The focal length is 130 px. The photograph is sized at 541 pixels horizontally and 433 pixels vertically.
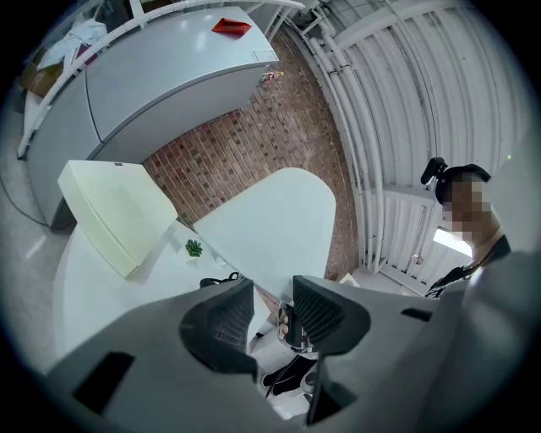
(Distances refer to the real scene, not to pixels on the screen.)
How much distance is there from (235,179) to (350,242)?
2173mm

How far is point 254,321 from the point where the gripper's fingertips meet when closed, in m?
0.721

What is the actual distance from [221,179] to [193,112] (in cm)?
54.8

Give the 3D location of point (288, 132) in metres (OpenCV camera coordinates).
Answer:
(0.161, -0.825, 1.132)

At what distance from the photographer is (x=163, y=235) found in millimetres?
370

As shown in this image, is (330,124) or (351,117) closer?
(351,117)

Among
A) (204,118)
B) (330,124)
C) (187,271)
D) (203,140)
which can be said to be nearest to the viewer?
(187,271)

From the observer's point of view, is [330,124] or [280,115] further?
[330,124]

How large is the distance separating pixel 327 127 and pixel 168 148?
5.441ft

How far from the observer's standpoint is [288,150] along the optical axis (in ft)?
3.893

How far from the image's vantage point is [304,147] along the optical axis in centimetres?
124.7

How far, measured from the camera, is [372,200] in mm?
1562

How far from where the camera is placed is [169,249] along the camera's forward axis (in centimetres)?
36.4

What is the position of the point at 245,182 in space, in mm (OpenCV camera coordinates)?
(-237, -296, 1100)

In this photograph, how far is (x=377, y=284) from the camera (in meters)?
2.027

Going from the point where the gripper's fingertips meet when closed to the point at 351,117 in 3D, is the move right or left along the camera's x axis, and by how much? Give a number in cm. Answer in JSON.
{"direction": "right", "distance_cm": 86.1}

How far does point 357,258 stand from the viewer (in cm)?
242.6

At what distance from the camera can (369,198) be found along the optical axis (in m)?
1.526

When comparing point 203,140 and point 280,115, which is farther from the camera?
point 280,115

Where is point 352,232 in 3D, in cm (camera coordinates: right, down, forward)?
(141.1, 30.9, 204.6)

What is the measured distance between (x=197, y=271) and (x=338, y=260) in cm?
227.7

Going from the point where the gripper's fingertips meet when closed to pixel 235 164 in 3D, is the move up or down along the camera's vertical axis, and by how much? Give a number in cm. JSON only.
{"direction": "up", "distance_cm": 48.9}

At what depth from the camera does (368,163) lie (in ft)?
4.544

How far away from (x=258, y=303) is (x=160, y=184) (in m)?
1.207

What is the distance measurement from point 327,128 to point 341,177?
25.98 inches

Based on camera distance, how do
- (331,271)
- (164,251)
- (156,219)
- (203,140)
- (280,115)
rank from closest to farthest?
(156,219) < (164,251) < (203,140) < (280,115) < (331,271)

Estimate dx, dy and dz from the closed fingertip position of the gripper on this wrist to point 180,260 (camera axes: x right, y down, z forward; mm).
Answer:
(-337, 110, 278)
